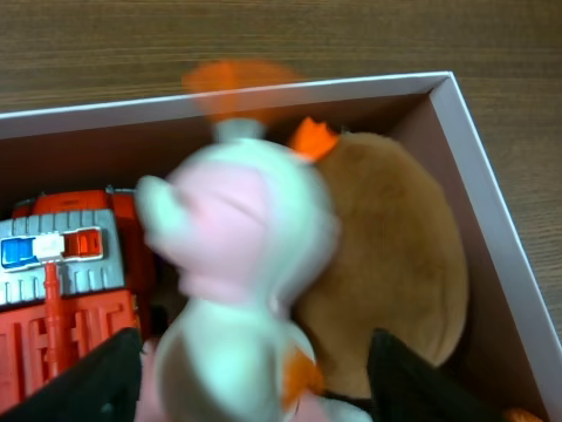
Does pixel (511, 326) lie beyond 10 cm of the camera?
A: Yes
B: No
A: Yes
Say which is nearer to the lens: pixel (343, 123) or pixel (516, 96).
A: pixel (516, 96)
B: pixel (343, 123)
B: pixel (343, 123)
depth from camera for pixel (216, 108)
A: 18.9 cm
B: 28.5 cm
C: 12.6 cm
D: 8.3 cm
C: 12.6 cm
What depth would a depth sensor at the camera report for pixel (25, 389)?
A: 18.5 cm
B: 10.8 cm
C: 6.3 cm
B: 10.8 cm
what is distance of pixel (534, 288) to the camera
A: 13.5 cm
B: 7.4 cm
A: 13.5 cm
In this picture, how far from the camera is pixel (230, 171)?
A: 11.7 cm
B: 6.2 cm
A: 11.7 cm
